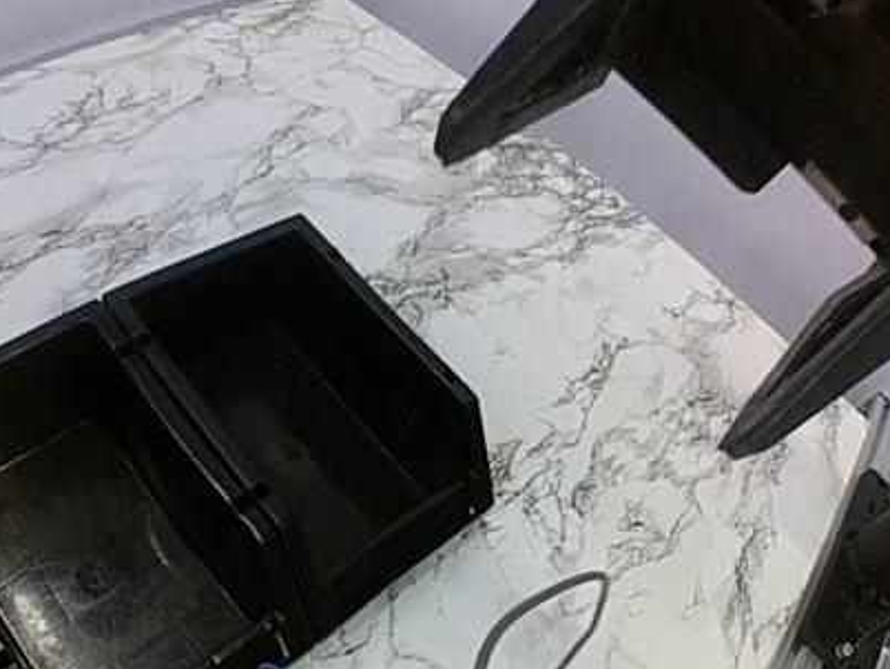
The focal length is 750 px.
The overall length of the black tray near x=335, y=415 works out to 7.1 in.
